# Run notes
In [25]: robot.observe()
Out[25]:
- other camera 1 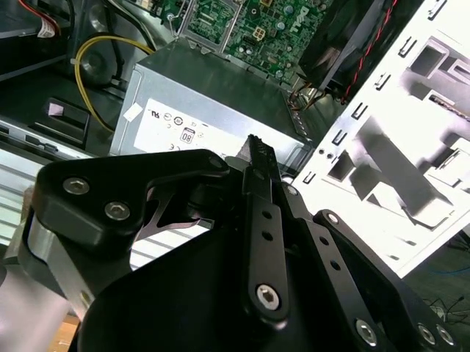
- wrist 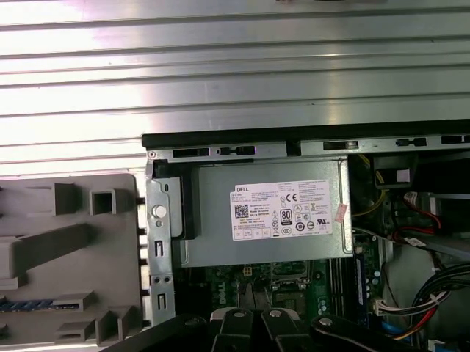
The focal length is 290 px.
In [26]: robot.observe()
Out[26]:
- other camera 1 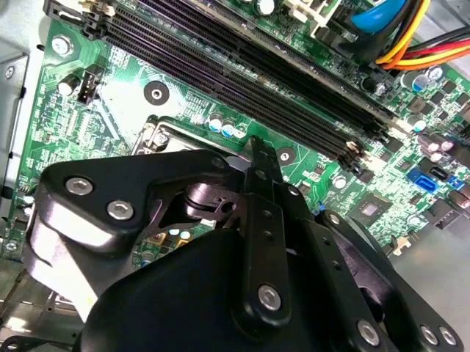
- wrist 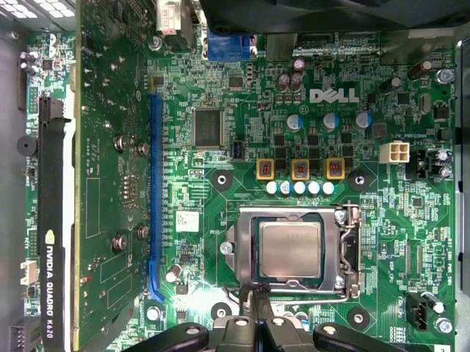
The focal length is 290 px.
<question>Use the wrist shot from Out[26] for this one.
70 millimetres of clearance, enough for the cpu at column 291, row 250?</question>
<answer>Yes</answer>
